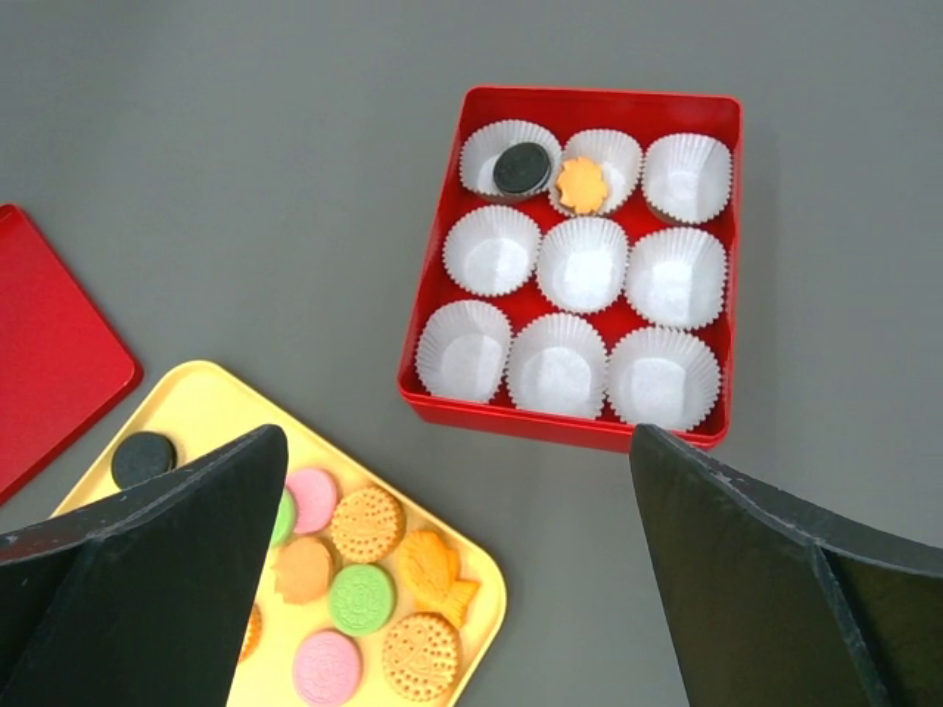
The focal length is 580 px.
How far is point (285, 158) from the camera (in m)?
0.514
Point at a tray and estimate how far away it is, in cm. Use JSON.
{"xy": [198, 405], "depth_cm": 43.7}
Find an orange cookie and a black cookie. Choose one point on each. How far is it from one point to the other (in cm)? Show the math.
Orange cookie: at (420, 647), depth ≈ 34.8 cm
Black cookie: at (145, 455), depth ≈ 41.7 cm
Offset in the image plane ≈ 23.2 cm
Depth offset = 41.7 − 34.8 = 6.9 cm
Total distance = √(offset in the image plane² + depth offset²) = √(23.2² + 6.9²) = 24.2 cm
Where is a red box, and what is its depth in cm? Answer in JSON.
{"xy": [568, 111], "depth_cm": 44.4}
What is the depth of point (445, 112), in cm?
50.6
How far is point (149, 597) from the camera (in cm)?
8.6
